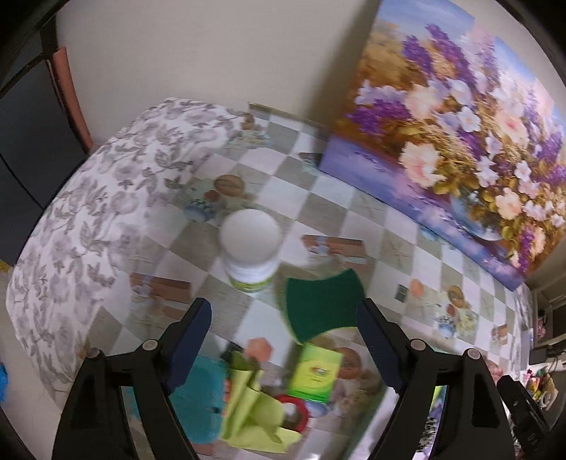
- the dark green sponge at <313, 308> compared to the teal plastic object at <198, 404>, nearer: the teal plastic object
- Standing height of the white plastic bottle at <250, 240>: 10.2 centimeters
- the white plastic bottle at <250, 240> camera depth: 17.5 centimeters
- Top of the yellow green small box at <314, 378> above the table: 2.4 centimeters
